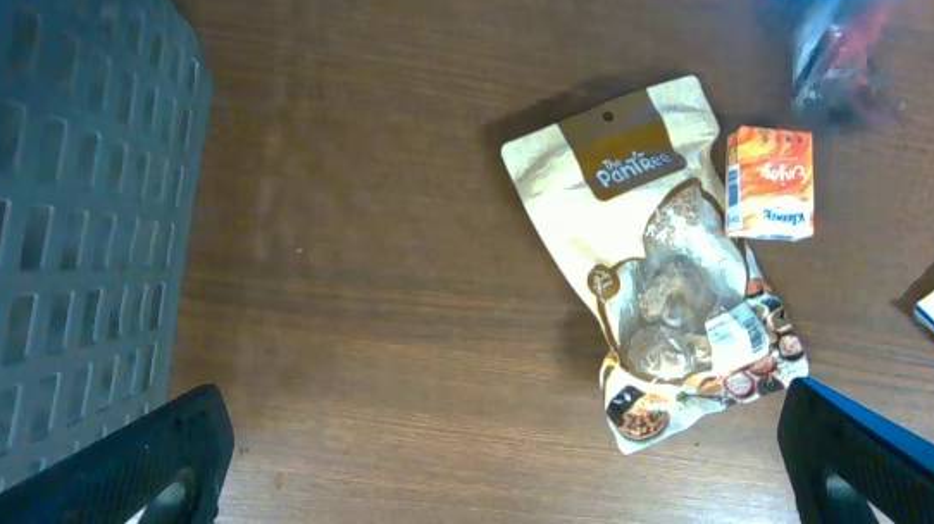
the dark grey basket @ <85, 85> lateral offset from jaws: 19 centimeters to the left.
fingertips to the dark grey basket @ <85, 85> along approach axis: 18 centimeters.
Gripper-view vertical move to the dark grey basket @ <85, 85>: Up.
